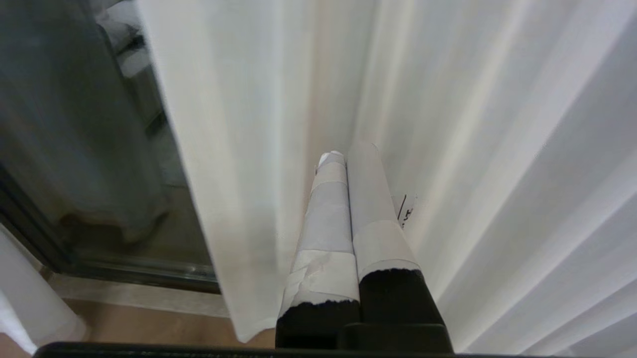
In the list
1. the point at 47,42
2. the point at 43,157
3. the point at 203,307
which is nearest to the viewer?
the point at 47,42

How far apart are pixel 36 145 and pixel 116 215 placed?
0.276m

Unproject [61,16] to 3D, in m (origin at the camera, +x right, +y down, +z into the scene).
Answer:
(-0.449, -0.289, 0.543)

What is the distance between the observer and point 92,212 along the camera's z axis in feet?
3.158

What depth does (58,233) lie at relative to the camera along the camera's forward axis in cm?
105.5

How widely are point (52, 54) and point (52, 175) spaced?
40.1cm

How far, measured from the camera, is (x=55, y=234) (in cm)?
105.6

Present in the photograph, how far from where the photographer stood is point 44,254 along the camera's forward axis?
3.679 feet

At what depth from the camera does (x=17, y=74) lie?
2.077 ft

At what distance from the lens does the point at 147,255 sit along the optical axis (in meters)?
1.112

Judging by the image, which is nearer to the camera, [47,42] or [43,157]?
[47,42]

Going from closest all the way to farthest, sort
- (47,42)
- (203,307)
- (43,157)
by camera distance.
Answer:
(47,42)
(43,157)
(203,307)

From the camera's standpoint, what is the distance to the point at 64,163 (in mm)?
811

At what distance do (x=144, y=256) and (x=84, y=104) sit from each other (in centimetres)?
62.6

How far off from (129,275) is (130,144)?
648 millimetres

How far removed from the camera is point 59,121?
0.713 meters

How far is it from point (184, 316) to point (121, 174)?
1.852ft

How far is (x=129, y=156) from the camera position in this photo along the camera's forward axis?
2.545 feet

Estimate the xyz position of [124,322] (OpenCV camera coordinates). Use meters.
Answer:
(-0.678, 0.481, 1.091)

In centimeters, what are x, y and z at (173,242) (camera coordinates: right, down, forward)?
(-47.9, 19.5, 103.8)

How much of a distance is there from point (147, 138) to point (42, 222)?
23.33 inches

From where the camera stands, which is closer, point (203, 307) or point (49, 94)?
point (49, 94)

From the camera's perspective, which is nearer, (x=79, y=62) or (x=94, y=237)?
(x=79, y=62)
